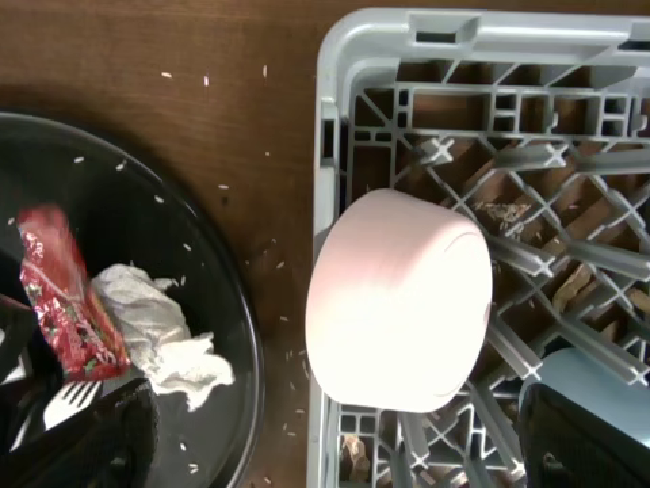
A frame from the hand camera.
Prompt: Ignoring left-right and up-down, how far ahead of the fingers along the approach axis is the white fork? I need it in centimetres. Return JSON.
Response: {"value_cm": 17.7}

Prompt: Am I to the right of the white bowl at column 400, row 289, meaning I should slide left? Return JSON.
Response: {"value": false}

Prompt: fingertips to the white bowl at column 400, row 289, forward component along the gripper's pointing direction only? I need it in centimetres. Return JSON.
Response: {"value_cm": 8.9}

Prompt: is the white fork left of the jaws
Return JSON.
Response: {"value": true}

